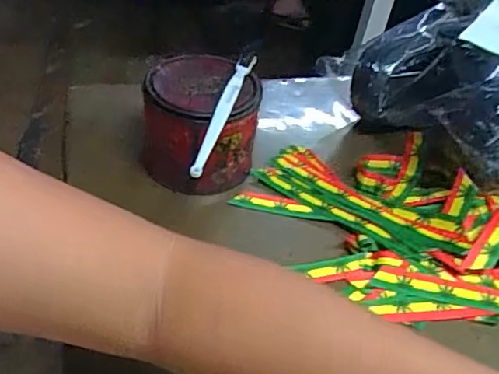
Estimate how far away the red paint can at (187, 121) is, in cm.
48.9
